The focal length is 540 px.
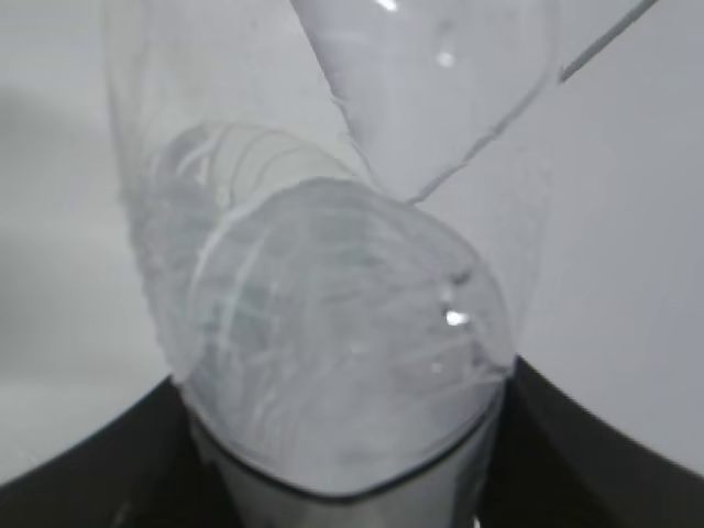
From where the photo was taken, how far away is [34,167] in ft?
0.797

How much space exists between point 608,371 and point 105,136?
306mm

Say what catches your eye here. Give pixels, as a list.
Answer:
- bottle [342, 331]

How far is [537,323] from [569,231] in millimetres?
62

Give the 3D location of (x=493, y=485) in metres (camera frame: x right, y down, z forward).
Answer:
(0.024, 0.042, 0.093)

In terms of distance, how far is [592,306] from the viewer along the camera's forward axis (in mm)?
324

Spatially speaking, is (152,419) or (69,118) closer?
(152,419)

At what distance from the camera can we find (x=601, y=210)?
33.3cm

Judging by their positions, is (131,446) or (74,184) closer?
(131,446)

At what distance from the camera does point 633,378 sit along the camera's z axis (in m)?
0.303

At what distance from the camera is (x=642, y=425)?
29.6 cm

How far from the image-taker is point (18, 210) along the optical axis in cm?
22.4

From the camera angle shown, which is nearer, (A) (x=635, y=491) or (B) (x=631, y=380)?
(A) (x=635, y=491)

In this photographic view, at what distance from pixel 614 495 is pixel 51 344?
19.8 cm

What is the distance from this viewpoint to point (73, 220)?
23.9 centimetres

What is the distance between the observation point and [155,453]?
0.071 metres

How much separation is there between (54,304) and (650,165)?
1.040 feet

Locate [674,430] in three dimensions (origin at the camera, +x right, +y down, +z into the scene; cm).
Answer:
(16.9, 9.8, 28.6)
